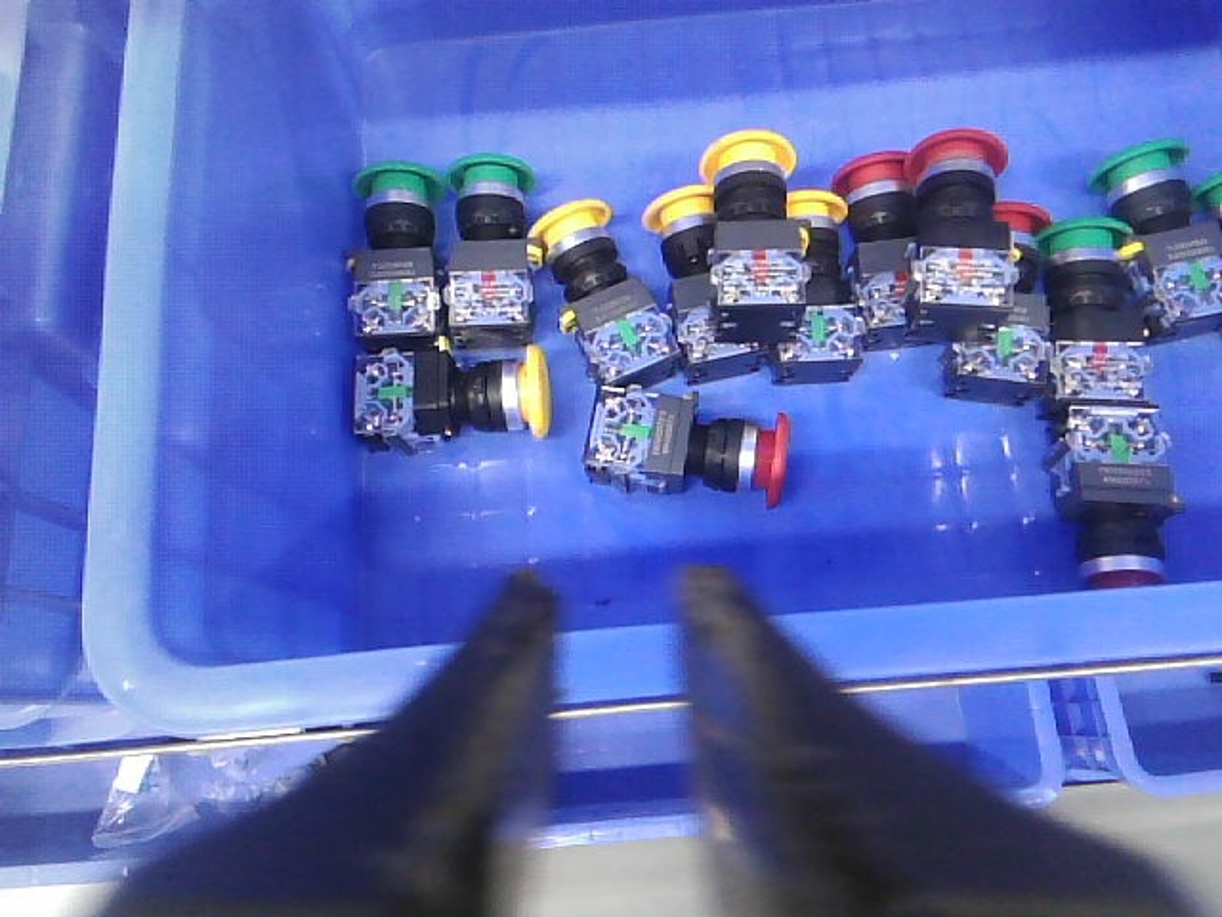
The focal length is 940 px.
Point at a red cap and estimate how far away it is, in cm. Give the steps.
Location: (774, 440)
Endpoints: (766, 505), (775, 421)
Span in the image = sqrt((775 - 766)**2 + (505 - 421)**2) = 84 px
Real span ~ 3.2 cm
Depth = focal length * real span / span in the image = 940 * 3.2 / 84 = 35.8 cm
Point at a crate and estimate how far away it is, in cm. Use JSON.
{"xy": [281, 577], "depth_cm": 29.1}
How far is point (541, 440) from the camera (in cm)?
38.3
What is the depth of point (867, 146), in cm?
42.7
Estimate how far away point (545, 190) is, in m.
0.422
